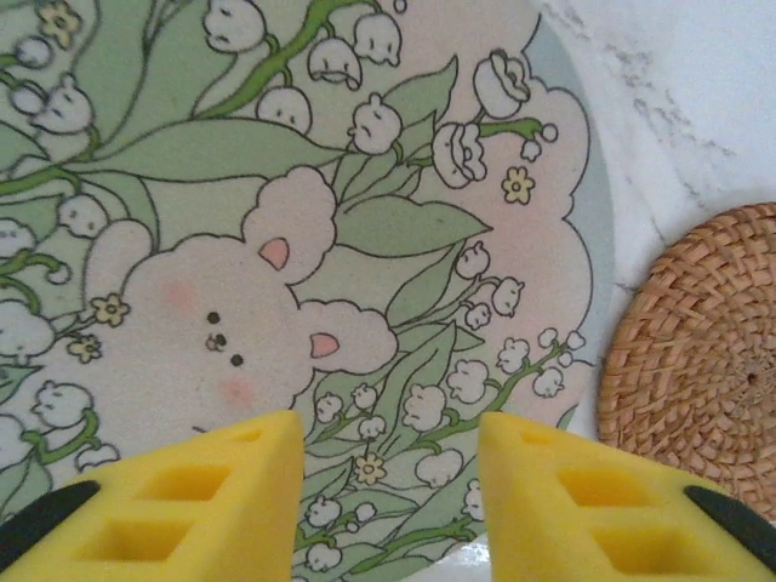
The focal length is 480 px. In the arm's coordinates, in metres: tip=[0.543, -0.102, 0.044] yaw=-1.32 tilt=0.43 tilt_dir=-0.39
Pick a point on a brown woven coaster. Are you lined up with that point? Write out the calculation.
Brown woven coaster: pixel (688, 394)
Going straight down, the gripper lands at: (365, 390)
Error right in the picture ~ 0.097 m
Error up in the picture ~ -0.008 m
Picture right, in the arm's axes = (cos(yaw), sin(yaw)) = (cos(-1.32), sin(-1.32)) = (0.248, -0.969)
Picture up, in the arm's axes = (-sin(yaw), cos(yaw)) = (0.969, 0.248)
Move = error right * picture right + error up * picture up = 0.097 * (0.248, -0.969) + (-0.008) * (0.969, 0.248) = (0.016, -0.096) m
Goal = tip + move = (0.543, -0.102) + (0.016, -0.096) = (0.559, -0.198) m
Length of the move = sqrt(0.016**2 + (-0.096)**2) = 0.097 m
Lined up (within 0.02 m)? 0.097 >= 0.02, so no
